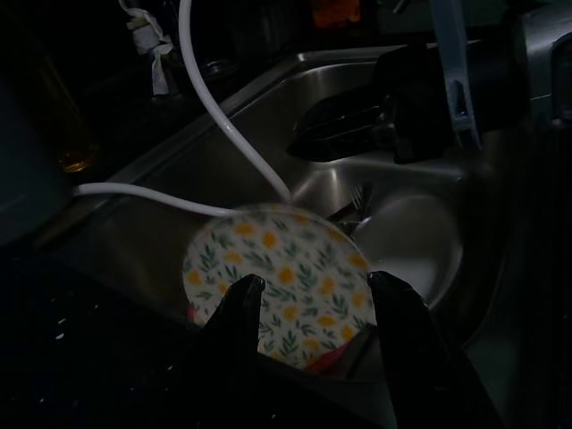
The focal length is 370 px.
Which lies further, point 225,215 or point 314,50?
point 314,50

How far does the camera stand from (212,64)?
56.6 centimetres

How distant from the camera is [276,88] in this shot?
576 mm

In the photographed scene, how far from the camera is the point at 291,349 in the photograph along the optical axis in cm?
36.8

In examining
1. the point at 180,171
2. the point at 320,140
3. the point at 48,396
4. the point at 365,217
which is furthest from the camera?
the point at 365,217

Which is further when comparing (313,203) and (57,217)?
(313,203)

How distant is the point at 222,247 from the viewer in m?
0.383

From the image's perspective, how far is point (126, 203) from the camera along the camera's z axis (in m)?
0.386

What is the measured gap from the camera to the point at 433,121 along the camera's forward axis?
0.215 meters

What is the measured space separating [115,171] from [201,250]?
5.41 inches

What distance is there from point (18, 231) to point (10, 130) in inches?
3.18

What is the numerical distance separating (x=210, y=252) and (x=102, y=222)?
11.2 centimetres

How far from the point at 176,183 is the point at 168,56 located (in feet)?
0.535

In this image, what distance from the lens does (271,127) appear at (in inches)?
22.57

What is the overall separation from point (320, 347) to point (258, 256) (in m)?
0.111

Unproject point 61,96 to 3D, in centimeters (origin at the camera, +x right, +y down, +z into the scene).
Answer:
(-23.1, -11.7, 36.3)

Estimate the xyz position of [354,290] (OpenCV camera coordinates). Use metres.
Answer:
(0.064, 0.076, 0.363)

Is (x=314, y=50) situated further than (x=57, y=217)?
Yes

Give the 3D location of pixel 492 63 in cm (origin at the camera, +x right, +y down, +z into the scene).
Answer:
(10.9, -8.1, 19.5)

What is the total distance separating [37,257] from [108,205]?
0.338ft

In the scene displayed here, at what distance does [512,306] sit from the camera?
19.4 cm

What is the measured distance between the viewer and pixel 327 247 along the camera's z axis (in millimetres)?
364

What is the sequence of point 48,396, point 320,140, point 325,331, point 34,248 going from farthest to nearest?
point 325,331 > point 34,248 > point 320,140 > point 48,396
